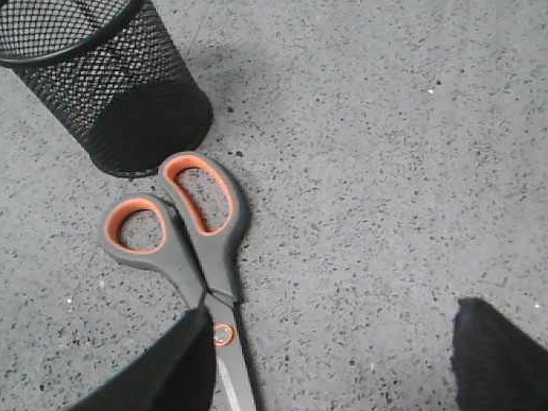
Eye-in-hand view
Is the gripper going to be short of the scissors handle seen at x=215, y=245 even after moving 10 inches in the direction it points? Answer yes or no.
No
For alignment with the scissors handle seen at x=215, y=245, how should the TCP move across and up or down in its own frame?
6.3 centimetres left; 4.7 centimetres down
